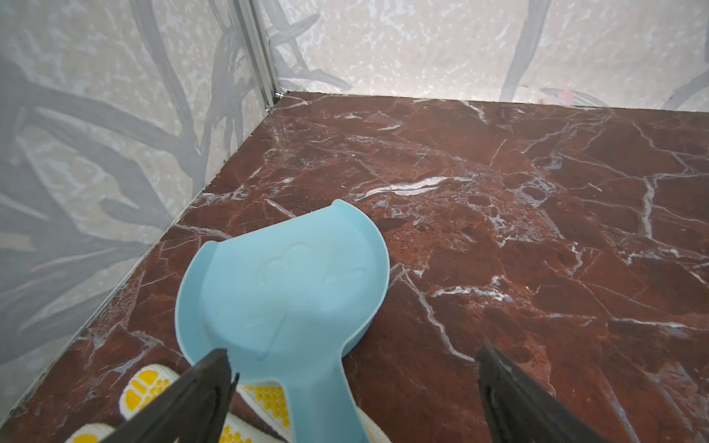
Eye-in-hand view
Q1. Does the blue scoop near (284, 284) appear on the left or right relative to the tool tip?
A1. Left.

Q2. Along the approach direction, how far must the gripper still advance to reach the blue scoop?
A2. 8.6 cm.

